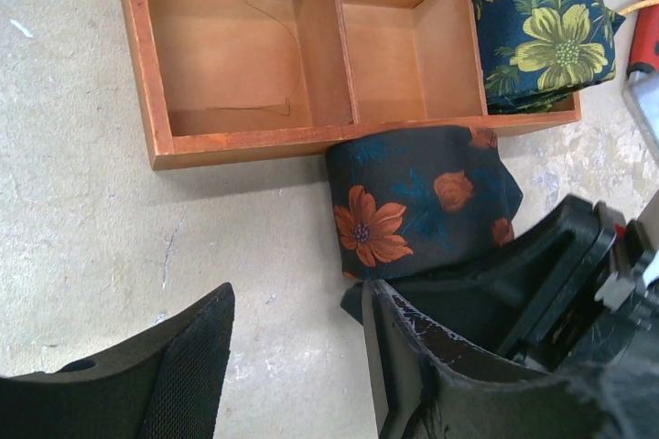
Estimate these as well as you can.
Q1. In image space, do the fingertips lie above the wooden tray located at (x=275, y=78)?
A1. no

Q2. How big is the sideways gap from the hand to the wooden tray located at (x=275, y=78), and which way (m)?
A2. left by 0.020m

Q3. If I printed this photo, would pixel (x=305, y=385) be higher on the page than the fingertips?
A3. no

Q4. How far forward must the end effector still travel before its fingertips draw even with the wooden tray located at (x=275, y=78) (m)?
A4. 0.121m

